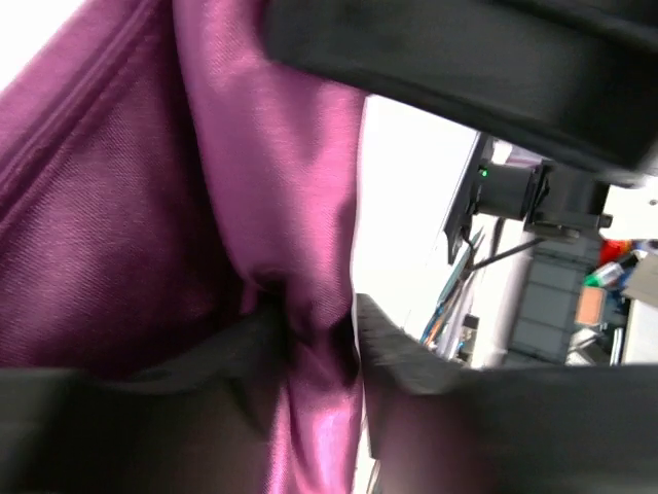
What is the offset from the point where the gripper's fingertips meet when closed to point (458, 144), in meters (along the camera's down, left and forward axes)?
(-0.122, -0.129, 0.243)

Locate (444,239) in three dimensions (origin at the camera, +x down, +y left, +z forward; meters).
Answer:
(-0.015, -0.128, 0.456)

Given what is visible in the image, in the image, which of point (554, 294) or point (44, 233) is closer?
point (44, 233)

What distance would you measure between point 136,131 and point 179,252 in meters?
0.032

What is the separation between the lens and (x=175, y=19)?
0.275ft

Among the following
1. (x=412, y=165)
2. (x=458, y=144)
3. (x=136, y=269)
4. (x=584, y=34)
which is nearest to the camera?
(x=584, y=34)

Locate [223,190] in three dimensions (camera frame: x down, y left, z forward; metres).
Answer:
(-0.016, 0.028, 0.103)

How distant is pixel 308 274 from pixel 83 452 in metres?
0.072

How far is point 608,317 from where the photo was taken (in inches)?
96.23

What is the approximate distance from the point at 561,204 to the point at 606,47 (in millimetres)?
395

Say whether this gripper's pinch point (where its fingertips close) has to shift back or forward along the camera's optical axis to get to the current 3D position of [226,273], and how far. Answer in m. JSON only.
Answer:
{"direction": "back", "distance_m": 0.026}

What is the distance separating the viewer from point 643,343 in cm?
237.4

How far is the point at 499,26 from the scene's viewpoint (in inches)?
2.92

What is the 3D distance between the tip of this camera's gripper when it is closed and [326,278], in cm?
3.9

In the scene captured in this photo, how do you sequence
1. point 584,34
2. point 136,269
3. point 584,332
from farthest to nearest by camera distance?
point 584,332 > point 136,269 > point 584,34

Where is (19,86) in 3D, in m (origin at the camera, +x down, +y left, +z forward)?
(-0.027, 0.050, 0.064)

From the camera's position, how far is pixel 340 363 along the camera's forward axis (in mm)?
124

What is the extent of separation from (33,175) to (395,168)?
20.2 centimetres

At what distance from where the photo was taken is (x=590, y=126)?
0.248 feet

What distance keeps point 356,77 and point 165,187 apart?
1.98 inches

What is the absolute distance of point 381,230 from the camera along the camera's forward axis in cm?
24.9

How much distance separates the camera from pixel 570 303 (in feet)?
7.542

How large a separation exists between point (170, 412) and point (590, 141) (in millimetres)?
90

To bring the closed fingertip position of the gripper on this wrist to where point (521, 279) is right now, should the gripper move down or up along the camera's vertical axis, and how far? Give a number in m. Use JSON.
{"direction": "down", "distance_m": 0.146}

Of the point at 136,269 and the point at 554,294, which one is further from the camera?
the point at 554,294

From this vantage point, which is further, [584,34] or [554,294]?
[554,294]

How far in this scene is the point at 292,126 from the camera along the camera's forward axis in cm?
9.7
